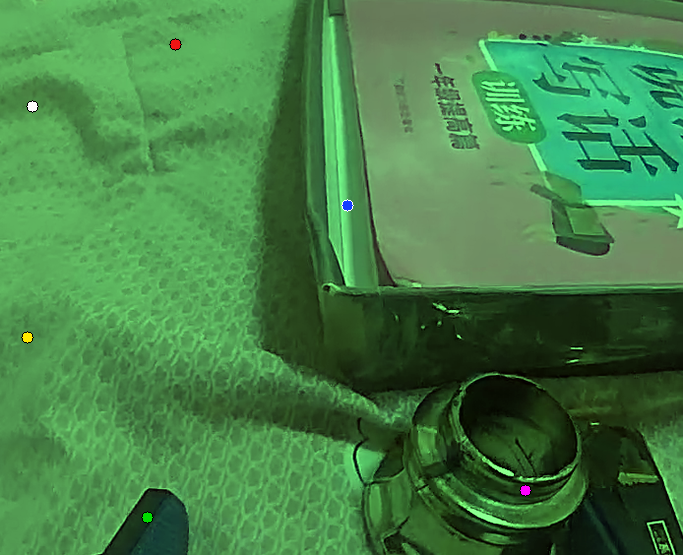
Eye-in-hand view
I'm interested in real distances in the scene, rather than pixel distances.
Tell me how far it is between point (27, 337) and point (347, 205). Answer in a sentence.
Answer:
That's roughly 0.094 m.
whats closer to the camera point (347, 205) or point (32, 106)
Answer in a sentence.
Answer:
Point (347, 205) is in front.
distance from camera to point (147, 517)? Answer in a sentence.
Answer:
I'd estimate 0.098 m.
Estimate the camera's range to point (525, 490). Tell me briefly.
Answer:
Maybe 0.097 m.
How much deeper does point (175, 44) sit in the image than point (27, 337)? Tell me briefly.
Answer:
Something like 0.118 m.
